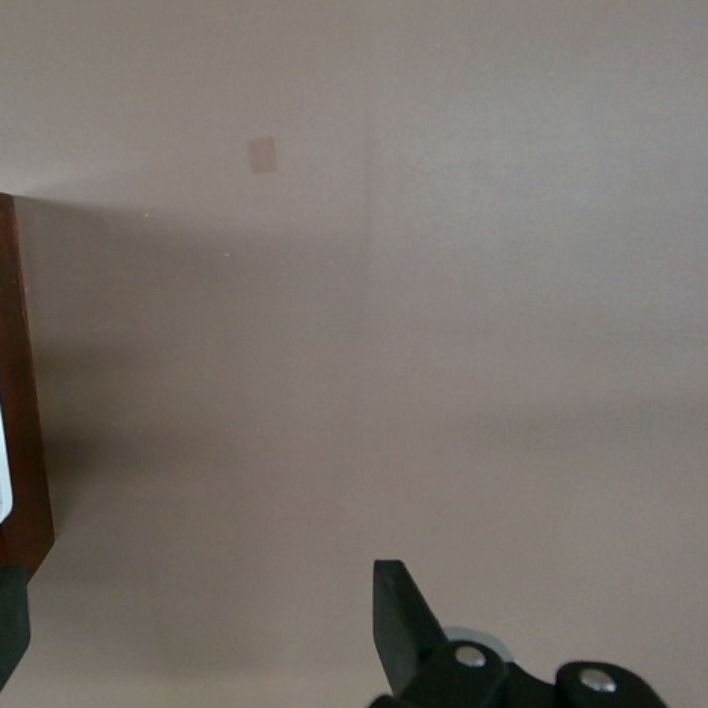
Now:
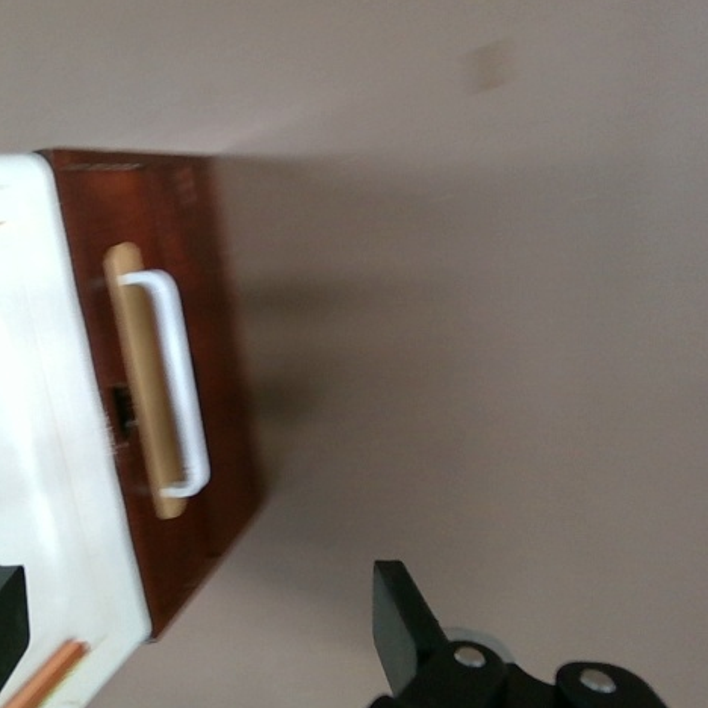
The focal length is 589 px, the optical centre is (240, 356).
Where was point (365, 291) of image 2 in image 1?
[158, 331]
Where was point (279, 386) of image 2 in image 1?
[73, 421]
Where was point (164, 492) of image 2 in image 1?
out of view
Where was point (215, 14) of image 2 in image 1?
[24, 67]
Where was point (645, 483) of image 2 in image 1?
[374, 485]
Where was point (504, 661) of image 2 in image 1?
on the gripper
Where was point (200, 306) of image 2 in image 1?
[0, 340]
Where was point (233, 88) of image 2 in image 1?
[39, 137]
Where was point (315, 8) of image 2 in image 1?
[121, 82]
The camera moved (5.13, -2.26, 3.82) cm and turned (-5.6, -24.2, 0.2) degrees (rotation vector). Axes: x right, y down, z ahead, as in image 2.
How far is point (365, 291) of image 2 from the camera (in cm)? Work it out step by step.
In image 1: (158, 331)
Lens distortion: small
Corrected for the turn = (158, 331) rotated by (5.6, 24.2, -0.2) degrees = (412, 270)
Parallax in x = 412 - 365 = 47 px
Pixels from centre = 412 - 240 = 172 px
Depth = (focal length · move right - pixels from centre · move ahead) / parallax = (589 · 5.13 - 172 · 3.82) / 47 = (3021.57 - 657.04) / 47 = 2364.53 / 47 = 50.3 cm
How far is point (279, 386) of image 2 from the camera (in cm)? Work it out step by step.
In image 1: (73, 421)
Lens distortion: small
Corrected for the turn = (73, 421) rotated by (5.6, 24.2, -0.2) degrees = (327, 361)
Parallax in x = 327 - 279 = 48 px
Pixels from centre = 327 - 240 = 87 px
Depth = (focal length · move right - pixels from centre · move ahead) / parallax = (589 · 5.13 - 87 · 3.82) / 48 = (3021.57 - 332.34) / 48 = 2689.23 / 48 = 56.0 cm
